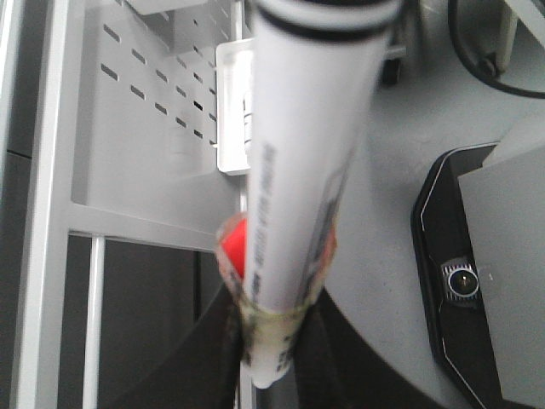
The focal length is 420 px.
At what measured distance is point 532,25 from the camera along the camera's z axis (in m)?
0.32

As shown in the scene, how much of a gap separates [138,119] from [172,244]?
0.13m

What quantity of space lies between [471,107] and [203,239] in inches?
30.43

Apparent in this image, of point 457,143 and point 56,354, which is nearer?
point 56,354

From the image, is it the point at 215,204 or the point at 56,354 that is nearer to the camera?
the point at 56,354

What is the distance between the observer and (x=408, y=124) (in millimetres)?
1017

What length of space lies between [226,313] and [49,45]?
297 millimetres

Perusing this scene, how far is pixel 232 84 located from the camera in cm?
60.0

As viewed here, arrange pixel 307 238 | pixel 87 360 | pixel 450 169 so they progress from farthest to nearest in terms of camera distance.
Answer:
pixel 450 169 → pixel 87 360 → pixel 307 238

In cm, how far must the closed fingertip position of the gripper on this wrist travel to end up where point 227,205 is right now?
47.7

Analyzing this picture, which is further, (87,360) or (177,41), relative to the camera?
(177,41)

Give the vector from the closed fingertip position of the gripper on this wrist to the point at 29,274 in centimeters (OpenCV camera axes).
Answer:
(-15.4, 2.2, 15.2)

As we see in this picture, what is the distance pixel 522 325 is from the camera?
2.019 ft

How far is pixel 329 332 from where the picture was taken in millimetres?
83

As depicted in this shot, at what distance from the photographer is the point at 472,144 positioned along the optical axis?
3.171ft

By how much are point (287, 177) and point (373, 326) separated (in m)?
0.96

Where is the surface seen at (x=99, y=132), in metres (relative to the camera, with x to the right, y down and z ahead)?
(-0.143, -0.045, 0.347)

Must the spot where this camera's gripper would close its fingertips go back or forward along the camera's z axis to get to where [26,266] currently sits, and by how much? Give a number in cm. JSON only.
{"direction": "forward", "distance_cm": 15.3}

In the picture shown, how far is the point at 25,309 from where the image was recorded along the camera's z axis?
26.3 cm

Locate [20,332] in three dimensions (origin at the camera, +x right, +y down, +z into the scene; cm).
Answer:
(-15.5, 8.9, 26.0)

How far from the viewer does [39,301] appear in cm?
26.6

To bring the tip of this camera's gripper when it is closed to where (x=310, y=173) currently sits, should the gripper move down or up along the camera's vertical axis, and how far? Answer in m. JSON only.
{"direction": "up", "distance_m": 0.035}

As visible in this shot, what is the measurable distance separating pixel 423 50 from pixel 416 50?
0.052 ft

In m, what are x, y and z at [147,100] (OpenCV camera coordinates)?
(-0.127, -0.087, 0.427)

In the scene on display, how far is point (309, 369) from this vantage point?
85mm

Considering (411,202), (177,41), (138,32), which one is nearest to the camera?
(138,32)

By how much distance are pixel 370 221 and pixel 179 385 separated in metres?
0.96
